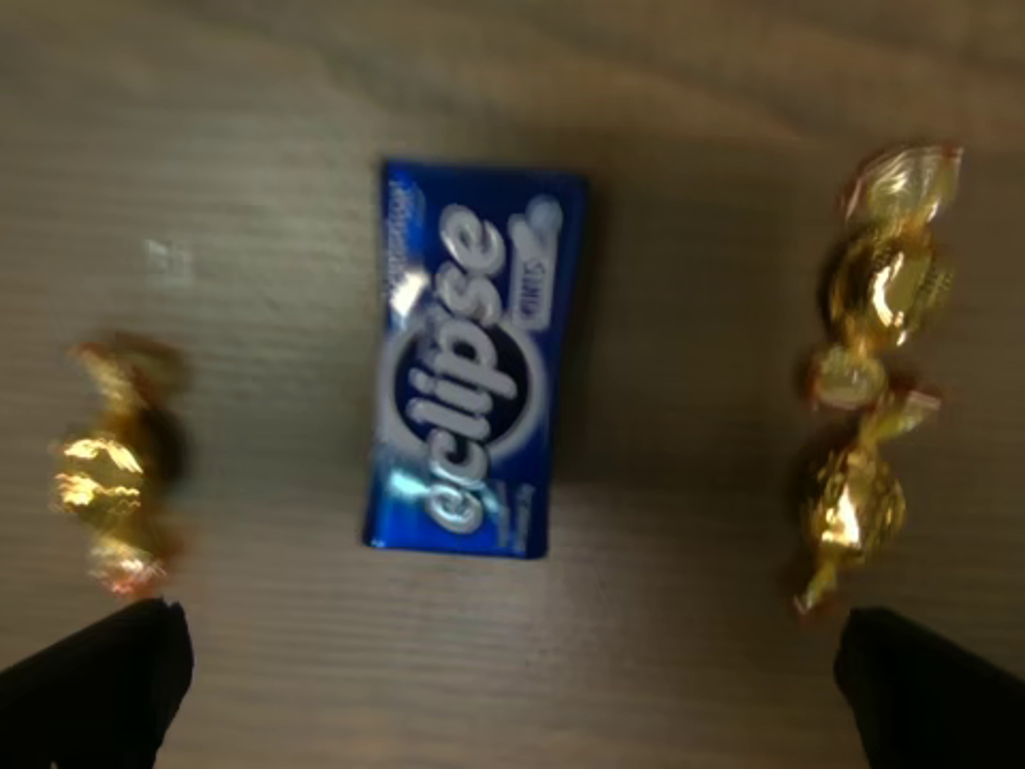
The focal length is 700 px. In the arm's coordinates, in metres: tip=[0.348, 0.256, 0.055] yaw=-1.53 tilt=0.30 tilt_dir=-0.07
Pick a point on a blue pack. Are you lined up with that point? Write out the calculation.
Blue pack: pixel (477, 385)
Where the gripper would land: (518, 507)
Error right in the picture ≈ -0.009 m
Error up in the picture ≈ 0.024 m
Picture right, in the arm's axes = (cos(yaw), sin(yaw)) = (cos(-1.53), sin(-1.53)) = (0.041, -0.999)
Picture up, in the arm's axes = (-sin(yaw), cos(yaw)) = (0.999, 0.041)
Move = error right × picture right + error up × picture up = -0.009 × (0.041, -0.999) + 0.024 × (0.999, 0.041) = (0.024, 0.010) m
Target = tip + move = (0.348, 0.256) + (0.024, 0.010) = (0.372, 0.266) m
Length of the move = √(0.024² + 0.010²) = 0.026 m
Lined up (within 0.02 m)? 0.026 ≥ 0.02, so no
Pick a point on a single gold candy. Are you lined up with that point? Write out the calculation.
Single gold candy: pixel (116, 471)
Where the gripper would land: (518, 507)
Error right in the picture ≈ -0.087 m
Error up in the picture ≈ 0.002 m
Picture right, in the arm's axes = (cos(yaw), sin(yaw)) = (cos(-1.53), sin(-1.53)) = (0.041, -0.999)
Picture up, in the arm's axes = (-sin(yaw), cos(yaw)) = (0.999, 0.041)
Move = error right × picture right + error up × picture up = -0.087 × (0.041, -0.999) + 0.002 × (0.999, 0.041) = (-0.002, 0.087) m
Target = tip + move = (0.348, 0.256) + (-0.002, 0.087) = (0.346, 0.343) m
Length of the move = √((-0.002)² + 0.087²) = 0.087 m
Lined up (within 0.02 m)? 0.087 ≥ 0.02, so no
